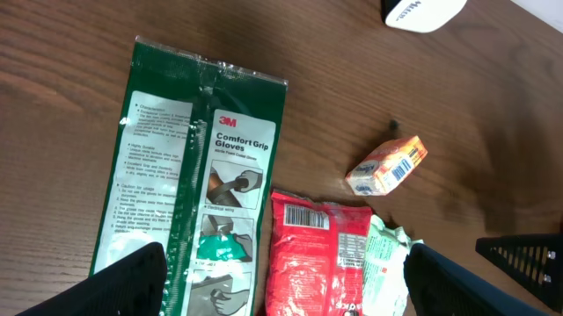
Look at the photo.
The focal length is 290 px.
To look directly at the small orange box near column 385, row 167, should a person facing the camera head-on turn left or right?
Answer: Left
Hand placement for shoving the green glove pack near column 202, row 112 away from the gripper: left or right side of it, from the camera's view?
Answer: Right
